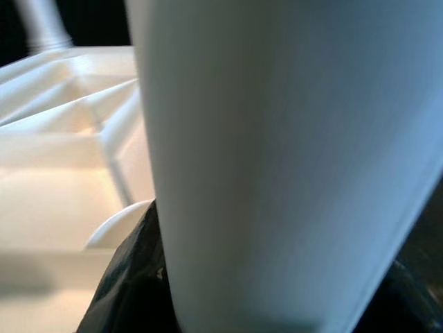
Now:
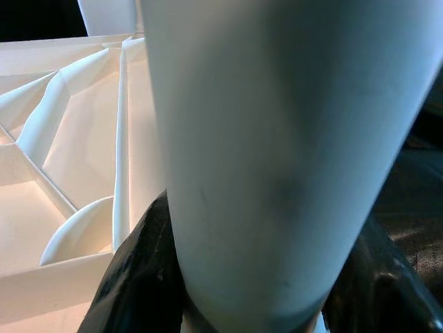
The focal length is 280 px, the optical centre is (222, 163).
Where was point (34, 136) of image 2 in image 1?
[115, 130]
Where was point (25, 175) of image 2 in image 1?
[99, 163]
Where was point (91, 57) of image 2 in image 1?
hidden
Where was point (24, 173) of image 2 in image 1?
[99, 161]
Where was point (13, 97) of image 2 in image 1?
[110, 94]
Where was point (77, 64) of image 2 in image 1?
hidden
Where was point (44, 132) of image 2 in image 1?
[124, 128]
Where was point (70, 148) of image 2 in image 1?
[140, 146]
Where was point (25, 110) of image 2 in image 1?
[116, 106]
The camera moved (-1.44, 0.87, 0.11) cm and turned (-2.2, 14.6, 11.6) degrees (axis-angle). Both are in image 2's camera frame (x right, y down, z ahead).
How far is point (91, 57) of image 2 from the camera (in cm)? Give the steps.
Match in image 1: hidden, so can't triangulate
Depth by eye ≈ 36.3 cm
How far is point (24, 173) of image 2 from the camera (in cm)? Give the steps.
Match in image 1: (99, 161)
Lens distortion: small
With the camera's turn undone = (99, 161) rotated by (2.2, -14.6, -11.6) degrees = (3, 186)
Parallax in x = 3 - 24 = -21 px
Pixels from centre = 3 - 222 = -219 px
Depth = (focal length · move right - pixels from centre · move ahead) / parallax = (280 · (-1.44) - (-219) · 0.11) / (-21) = (-403.2 - (-24.09)) / (-21) = -379.11 / (-21) = 18.1 cm
